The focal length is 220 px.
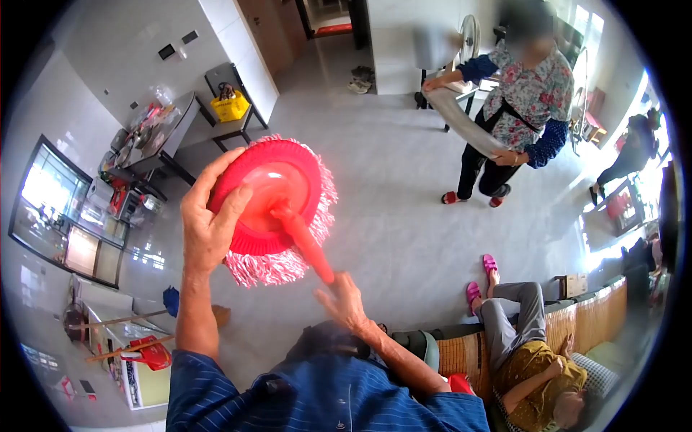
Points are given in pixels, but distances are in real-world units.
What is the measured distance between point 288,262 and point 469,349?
0.99 meters

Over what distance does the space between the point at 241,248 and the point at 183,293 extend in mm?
106

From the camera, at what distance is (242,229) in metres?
0.26

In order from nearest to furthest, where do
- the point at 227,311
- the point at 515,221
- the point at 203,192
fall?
the point at 203,192
the point at 515,221
the point at 227,311

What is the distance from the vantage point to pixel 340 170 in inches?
62.07

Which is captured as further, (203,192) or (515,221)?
(515,221)

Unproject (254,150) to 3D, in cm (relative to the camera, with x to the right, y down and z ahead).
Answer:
(-9.3, -7.3, 22.9)

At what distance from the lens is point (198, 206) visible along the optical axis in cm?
19.9

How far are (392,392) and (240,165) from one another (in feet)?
1.27

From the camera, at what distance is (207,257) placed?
0.691ft

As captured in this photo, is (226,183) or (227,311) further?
(227,311)

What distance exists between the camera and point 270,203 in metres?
0.27

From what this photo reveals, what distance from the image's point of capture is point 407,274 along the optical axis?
1.28 meters

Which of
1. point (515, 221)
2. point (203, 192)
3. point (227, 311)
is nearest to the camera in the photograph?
point (203, 192)

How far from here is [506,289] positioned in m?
0.93

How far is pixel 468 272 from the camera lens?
3.993 feet

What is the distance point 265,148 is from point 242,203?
6.6 cm

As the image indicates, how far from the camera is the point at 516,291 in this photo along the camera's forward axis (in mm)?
836

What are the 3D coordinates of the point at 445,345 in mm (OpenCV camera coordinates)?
(490, 588, 797)

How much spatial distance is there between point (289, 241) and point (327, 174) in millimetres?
121

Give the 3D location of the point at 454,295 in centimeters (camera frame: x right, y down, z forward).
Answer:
(73.4, 50.0, 118.9)

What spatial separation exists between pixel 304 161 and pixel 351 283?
10.94 inches
